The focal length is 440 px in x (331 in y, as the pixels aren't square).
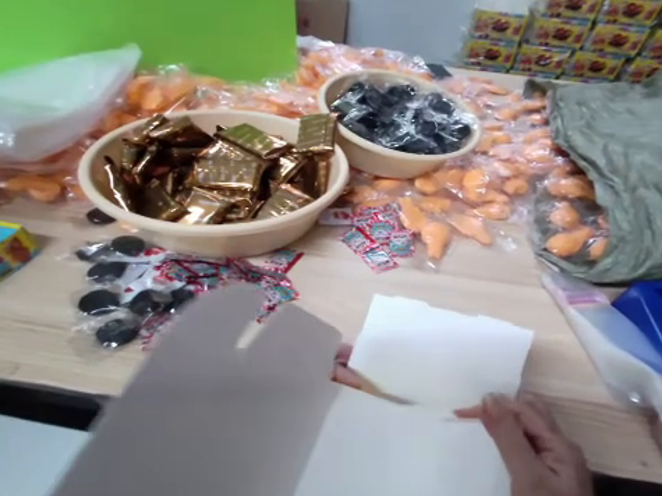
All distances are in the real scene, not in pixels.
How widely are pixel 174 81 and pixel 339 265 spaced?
45.4cm

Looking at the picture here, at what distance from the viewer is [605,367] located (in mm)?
407

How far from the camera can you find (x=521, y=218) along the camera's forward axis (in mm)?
594

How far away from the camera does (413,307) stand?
1.109ft

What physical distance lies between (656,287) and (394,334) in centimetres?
30.8

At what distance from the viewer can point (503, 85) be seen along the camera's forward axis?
0.997 m

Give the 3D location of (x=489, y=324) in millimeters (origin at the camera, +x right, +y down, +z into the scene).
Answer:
(122, 75, 323)

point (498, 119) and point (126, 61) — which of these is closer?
point (126, 61)

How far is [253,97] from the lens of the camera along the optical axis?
68.0 centimetres

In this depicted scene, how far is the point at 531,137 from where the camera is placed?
2.527 ft

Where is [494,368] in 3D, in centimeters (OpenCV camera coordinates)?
(12.4, 11.8, 32.2)

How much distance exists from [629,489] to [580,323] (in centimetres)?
58.2

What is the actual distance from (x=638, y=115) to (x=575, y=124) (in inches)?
4.10

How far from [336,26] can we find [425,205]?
168.5 centimetres

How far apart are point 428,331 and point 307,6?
6.533 ft

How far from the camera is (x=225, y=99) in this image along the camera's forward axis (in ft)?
2.168

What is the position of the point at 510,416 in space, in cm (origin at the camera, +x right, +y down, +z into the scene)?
(12.1, 14.7, 28.9)

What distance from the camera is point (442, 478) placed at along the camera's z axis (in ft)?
1.028

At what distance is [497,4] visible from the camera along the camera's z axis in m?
1.589
